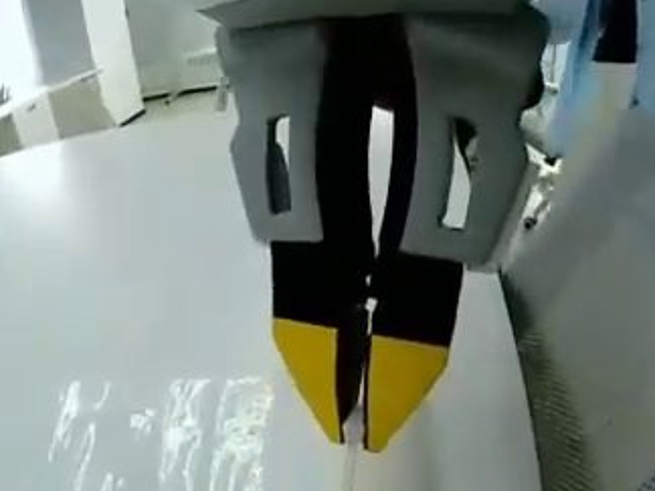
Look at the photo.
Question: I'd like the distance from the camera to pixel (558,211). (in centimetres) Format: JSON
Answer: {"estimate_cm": 28.4}

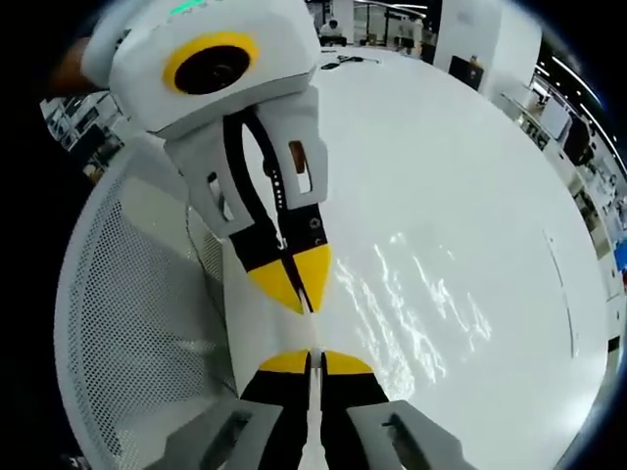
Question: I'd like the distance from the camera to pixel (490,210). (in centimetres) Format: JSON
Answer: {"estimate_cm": 24.4}

